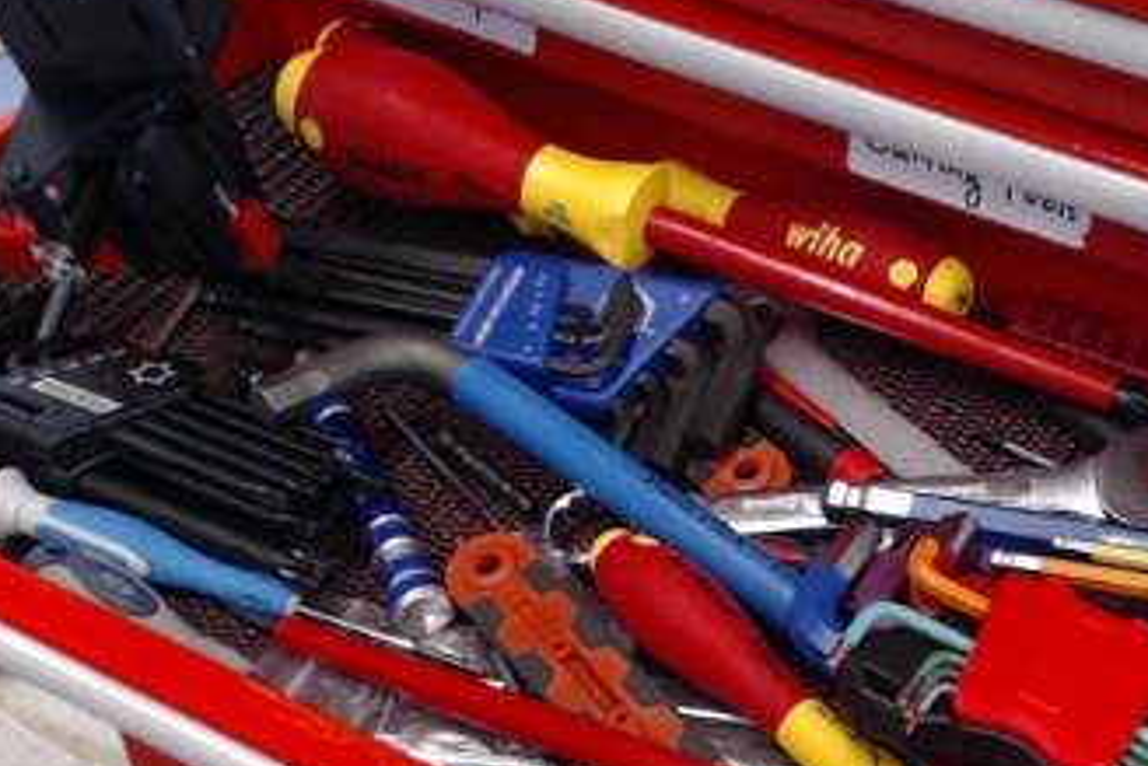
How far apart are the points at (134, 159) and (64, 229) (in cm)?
2.5
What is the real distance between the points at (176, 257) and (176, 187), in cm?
2.7
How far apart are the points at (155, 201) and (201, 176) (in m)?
0.040
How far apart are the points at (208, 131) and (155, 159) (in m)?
0.031
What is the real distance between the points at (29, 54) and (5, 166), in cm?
3.1
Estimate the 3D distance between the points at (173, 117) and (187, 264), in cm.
3.7
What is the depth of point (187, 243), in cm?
52.5
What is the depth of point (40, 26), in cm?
48.6
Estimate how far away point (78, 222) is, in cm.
49.3
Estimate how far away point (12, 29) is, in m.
0.488
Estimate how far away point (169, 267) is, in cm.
54.2
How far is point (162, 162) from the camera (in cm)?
51.1
